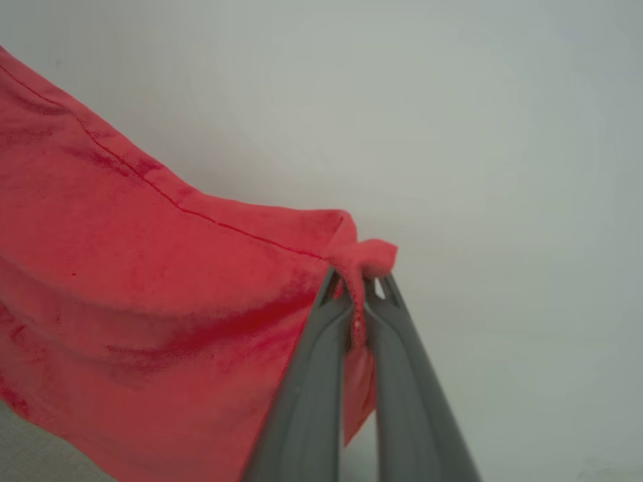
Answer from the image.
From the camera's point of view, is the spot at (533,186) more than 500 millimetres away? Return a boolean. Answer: false
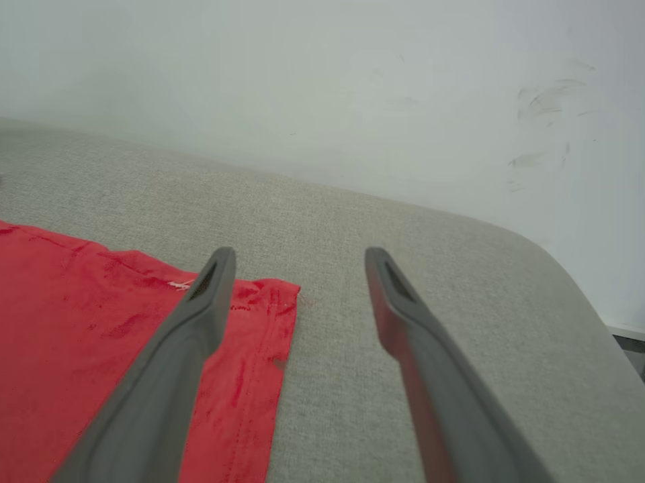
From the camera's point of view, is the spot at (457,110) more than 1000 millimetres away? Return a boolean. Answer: false
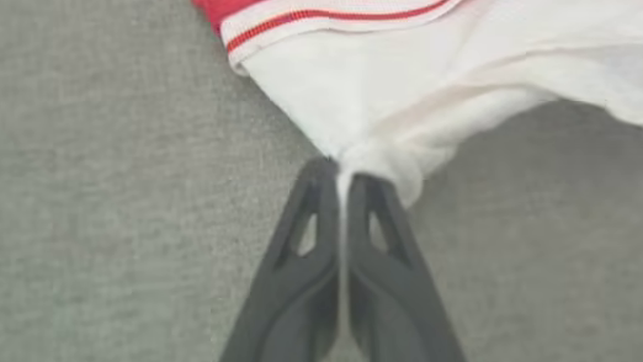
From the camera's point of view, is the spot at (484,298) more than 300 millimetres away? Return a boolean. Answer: false
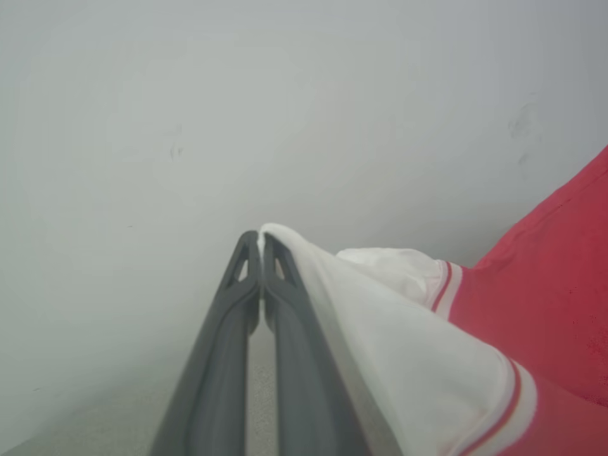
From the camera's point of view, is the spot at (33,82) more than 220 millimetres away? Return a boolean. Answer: true
